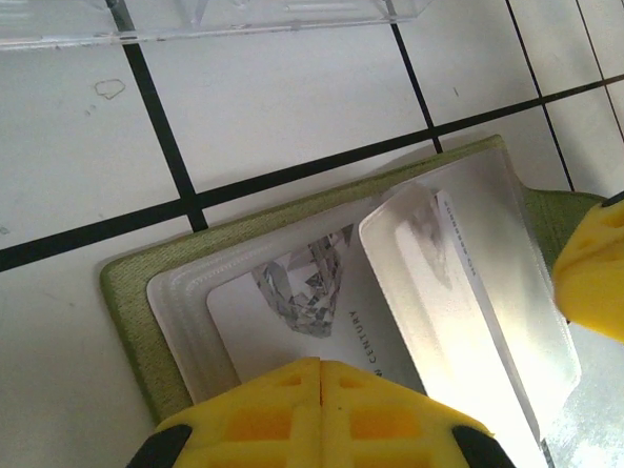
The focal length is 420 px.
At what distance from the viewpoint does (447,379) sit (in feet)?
0.43

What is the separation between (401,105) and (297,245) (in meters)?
0.07

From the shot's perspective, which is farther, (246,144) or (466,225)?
(466,225)

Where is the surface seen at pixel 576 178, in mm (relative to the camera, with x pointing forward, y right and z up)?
(223, 142, 30)

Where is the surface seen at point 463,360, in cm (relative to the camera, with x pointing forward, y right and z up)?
(13.8, 5.0, -4.2)

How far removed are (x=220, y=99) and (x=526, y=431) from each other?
15.9 centimetres

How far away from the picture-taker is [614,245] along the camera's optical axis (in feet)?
0.38

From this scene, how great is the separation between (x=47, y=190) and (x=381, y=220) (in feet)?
0.29

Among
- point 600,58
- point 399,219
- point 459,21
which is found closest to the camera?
point 399,219

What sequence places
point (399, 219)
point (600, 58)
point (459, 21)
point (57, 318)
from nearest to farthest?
1. point (57, 318)
2. point (399, 219)
3. point (459, 21)
4. point (600, 58)

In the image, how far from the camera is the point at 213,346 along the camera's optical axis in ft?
0.31

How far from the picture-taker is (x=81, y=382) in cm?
8.0

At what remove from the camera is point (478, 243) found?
0.511 feet

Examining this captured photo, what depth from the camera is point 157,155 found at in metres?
0.10

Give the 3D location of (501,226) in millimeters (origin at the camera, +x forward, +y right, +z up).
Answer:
(167, 76, 3)

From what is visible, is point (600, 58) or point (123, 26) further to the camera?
point (600, 58)

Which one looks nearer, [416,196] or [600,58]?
[416,196]

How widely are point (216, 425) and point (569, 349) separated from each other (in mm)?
178

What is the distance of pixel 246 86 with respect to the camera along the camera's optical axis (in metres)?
0.11

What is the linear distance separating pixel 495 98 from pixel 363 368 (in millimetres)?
141

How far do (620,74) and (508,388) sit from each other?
0.883ft

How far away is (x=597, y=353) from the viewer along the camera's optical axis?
20.2cm

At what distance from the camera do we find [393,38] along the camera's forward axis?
0.15 m
